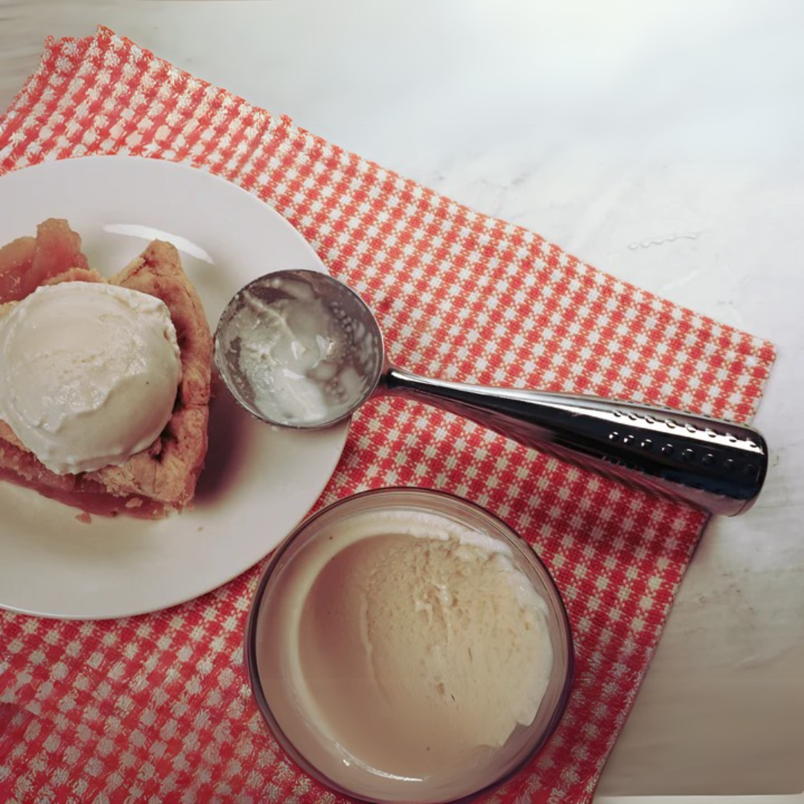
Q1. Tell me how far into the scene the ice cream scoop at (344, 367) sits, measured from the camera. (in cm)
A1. 46.4

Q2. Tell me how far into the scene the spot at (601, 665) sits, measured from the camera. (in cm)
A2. 45.8

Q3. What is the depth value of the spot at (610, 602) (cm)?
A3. 46.2

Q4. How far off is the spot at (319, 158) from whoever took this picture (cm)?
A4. 51.1

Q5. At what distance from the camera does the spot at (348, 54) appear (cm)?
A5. 53.9

